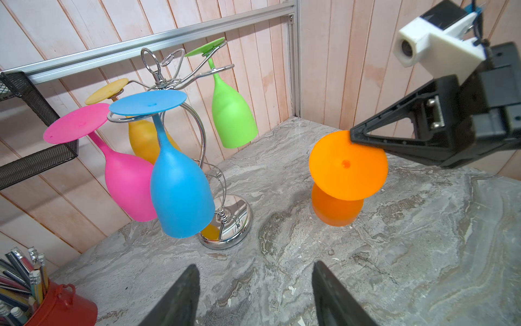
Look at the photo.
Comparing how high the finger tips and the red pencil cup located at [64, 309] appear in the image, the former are higher.
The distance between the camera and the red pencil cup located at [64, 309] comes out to 30.8 cm.
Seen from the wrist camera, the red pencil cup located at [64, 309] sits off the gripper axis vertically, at 25.0 cm down.
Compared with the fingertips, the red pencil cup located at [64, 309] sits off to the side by 32.2 cm to the left.
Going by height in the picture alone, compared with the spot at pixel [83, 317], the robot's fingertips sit higher.
